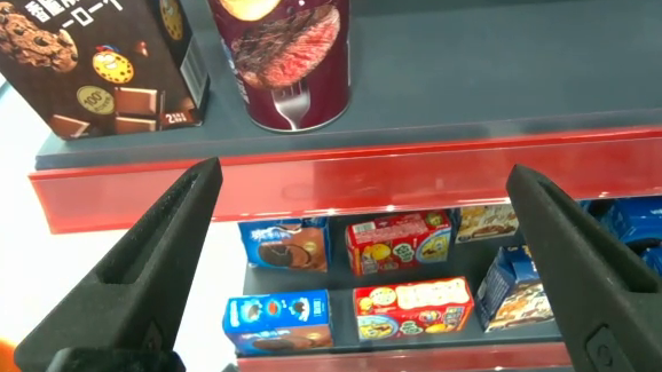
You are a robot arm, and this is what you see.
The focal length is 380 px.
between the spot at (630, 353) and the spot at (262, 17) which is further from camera the spot at (262, 17)
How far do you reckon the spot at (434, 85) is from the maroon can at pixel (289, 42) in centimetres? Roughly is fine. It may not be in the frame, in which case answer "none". 10 cm
